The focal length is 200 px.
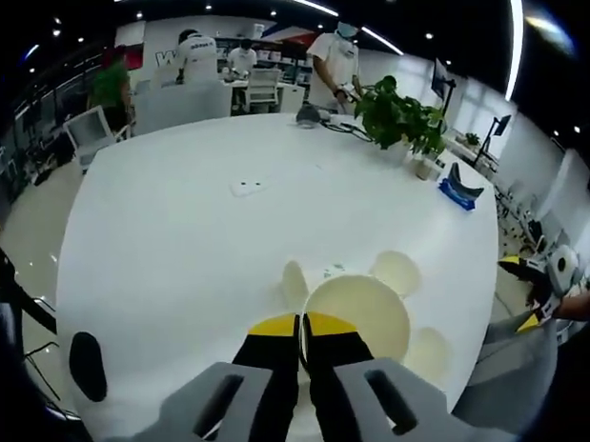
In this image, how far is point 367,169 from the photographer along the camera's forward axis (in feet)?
2.019

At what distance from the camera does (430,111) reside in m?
0.548

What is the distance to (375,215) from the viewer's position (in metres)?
0.432

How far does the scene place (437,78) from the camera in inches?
46.48

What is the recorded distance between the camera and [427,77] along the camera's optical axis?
337.3 cm

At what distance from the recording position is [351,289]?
0.404ft

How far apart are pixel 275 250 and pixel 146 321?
0.764ft

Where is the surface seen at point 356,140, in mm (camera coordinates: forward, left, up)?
(827, -273, 362)

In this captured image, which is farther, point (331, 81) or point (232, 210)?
point (331, 81)

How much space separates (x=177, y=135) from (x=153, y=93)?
285 mm

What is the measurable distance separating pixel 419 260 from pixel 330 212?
216 mm

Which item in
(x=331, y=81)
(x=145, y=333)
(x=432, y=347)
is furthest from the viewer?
(x=331, y=81)

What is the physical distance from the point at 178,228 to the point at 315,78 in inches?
58.12

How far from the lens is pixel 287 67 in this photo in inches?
143.31

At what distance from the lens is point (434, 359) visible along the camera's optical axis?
0.137 meters

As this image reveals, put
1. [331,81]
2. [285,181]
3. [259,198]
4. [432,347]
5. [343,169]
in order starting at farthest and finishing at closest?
1. [331,81]
2. [343,169]
3. [285,181]
4. [259,198]
5. [432,347]

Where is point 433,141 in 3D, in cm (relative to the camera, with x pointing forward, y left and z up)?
(56.5, -50.1, 28.8)

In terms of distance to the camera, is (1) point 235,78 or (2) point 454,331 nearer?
(2) point 454,331

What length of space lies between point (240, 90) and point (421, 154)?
2552 mm

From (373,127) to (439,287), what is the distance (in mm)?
610

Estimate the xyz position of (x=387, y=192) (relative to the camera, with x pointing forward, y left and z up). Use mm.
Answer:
(523, -260, 79)

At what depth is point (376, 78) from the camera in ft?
14.529
